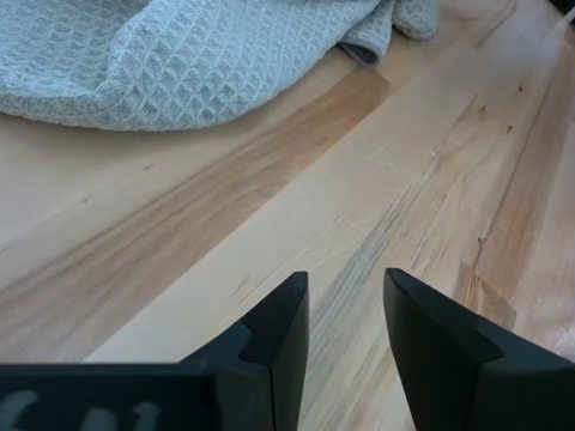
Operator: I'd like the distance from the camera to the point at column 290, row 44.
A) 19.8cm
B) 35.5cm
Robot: A
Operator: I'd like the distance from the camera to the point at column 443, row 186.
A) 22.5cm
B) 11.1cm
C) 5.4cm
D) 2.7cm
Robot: A
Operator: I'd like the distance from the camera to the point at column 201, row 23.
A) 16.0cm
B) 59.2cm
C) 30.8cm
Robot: A
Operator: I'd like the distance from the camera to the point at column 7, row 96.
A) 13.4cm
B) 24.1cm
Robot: A
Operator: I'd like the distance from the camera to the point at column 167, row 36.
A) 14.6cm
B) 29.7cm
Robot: A
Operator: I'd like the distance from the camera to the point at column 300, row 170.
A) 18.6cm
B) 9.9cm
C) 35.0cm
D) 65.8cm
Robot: A
